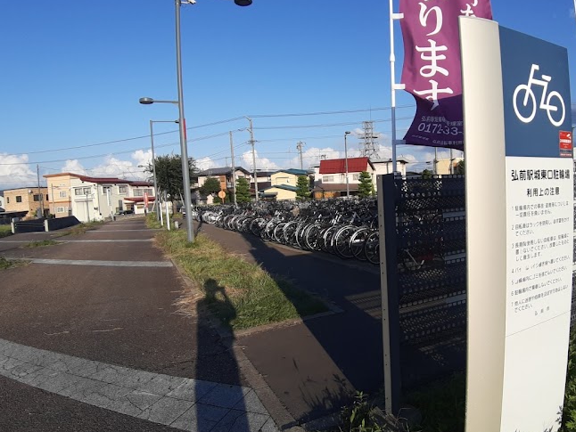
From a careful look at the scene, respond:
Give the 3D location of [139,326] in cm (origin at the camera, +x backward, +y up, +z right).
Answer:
(-540, -138, -184)

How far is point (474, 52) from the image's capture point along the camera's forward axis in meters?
1.74

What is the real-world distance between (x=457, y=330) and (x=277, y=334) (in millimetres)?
2169

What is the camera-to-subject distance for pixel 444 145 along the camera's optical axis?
4534mm

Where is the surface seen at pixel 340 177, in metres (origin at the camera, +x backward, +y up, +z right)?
(-70.68, 6.45, 8.86)

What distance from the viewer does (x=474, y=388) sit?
6.12 feet

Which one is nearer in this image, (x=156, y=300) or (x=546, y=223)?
(x=546, y=223)

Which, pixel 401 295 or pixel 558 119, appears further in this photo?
pixel 401 295

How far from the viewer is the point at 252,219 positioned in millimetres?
16051

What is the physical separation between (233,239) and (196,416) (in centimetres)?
1238

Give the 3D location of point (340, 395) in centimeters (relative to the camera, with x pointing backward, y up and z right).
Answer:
(-314, -134, 39)

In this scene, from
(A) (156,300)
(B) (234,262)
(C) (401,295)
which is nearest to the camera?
(C) (401,295)

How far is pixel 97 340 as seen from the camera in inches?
195

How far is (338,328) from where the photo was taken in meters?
4.63

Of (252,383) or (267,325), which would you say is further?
(267,325)

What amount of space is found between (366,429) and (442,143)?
314 cm

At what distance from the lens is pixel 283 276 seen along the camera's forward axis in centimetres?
774

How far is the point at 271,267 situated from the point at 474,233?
729 centimetres

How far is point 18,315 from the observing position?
630 cm

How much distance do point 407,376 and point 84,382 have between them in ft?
9.08

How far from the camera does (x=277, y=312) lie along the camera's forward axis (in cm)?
526

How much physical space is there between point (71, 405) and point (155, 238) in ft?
52.9

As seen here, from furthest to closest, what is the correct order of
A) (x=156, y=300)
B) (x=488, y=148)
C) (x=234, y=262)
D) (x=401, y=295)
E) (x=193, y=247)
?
(x=193, y=247) → (x=234, y=262) → (x=156, y=300) → (x=401, y=295) → (x=488, y=148)
